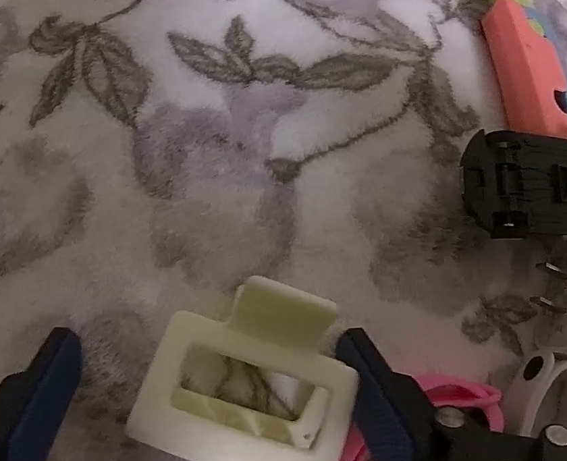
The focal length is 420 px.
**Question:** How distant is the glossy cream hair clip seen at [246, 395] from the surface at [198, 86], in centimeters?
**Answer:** 10.0

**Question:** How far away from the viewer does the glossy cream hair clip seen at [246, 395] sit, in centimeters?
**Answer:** 11.6

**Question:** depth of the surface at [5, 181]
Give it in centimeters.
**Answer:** 11.4

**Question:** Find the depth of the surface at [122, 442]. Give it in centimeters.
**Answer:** 10.7

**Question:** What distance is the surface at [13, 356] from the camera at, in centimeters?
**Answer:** 10.5

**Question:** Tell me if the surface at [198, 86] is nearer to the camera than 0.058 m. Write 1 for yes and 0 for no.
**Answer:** 0

